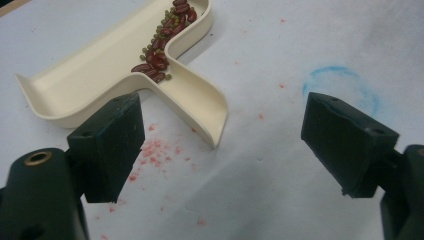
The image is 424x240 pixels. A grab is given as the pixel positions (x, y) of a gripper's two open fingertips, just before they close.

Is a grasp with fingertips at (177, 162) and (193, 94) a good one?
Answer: No

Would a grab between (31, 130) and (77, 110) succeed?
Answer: Yes

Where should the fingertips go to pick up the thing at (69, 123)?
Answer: [[80, 101], [116, 130]]

